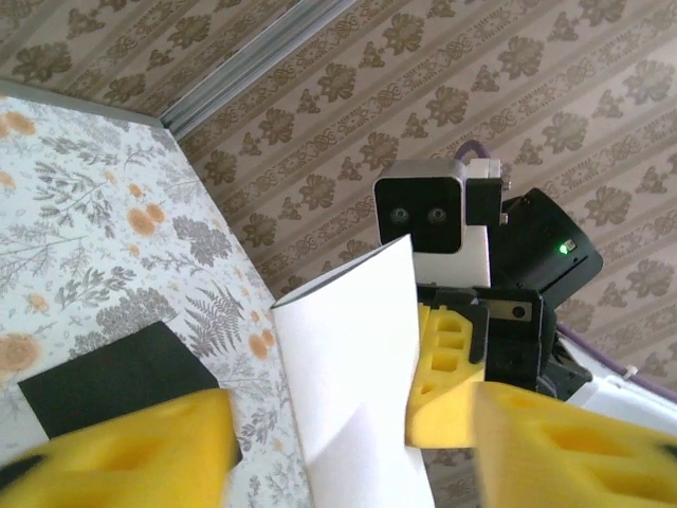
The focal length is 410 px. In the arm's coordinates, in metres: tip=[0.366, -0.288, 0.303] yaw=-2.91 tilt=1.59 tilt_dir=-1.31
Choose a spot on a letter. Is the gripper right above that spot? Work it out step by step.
Letter: pixel (349, 360)
Going straight down, the gripper lands at: (331, 416)
Error right in the picture: about -0.002 m
Error up in the picture: about 0.013 m
Picture right, in the arm's axes = (cos(yaw), sin(yaw)) = (cos(-2.91), sin(-2.91)) = (-0.973, -0.230)
Picture up, in the arm's axes = (-sin(yaw), cos(yaw)) = (0.230, -0.973)
Move = error right * picture right + error up * picture up = -0.002 * (-0.973, -0.230) + 0.013 * (0.230, -0.973) = (0.005, -0.012) m
Goal = tip + move = (0.366, -0.288) + (0.005, -0.012) = (0.371, -0.300) m
Length of the move = sqrt(0.005^2 + (-0.012)^2) = 0.013 m
Lined up (within 0.02 m)? 0.013 < 0.02, so yes
